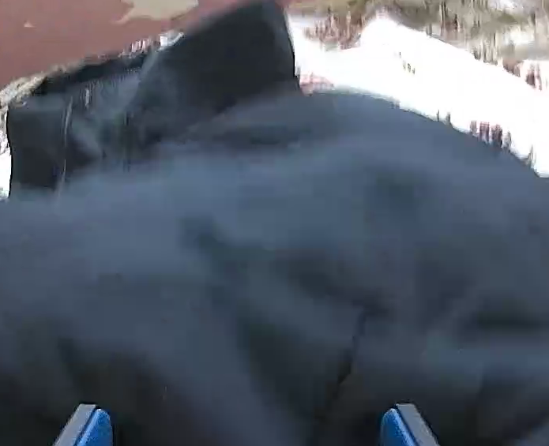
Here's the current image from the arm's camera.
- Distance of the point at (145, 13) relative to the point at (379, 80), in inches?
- ~34.9 in
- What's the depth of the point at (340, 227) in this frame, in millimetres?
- ~174 mm
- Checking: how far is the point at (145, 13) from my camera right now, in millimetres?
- ~1116 mm
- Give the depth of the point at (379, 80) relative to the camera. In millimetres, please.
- ~437 mm
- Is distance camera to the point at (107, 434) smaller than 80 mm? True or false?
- false
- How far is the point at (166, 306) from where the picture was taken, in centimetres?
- ~14.2 cm
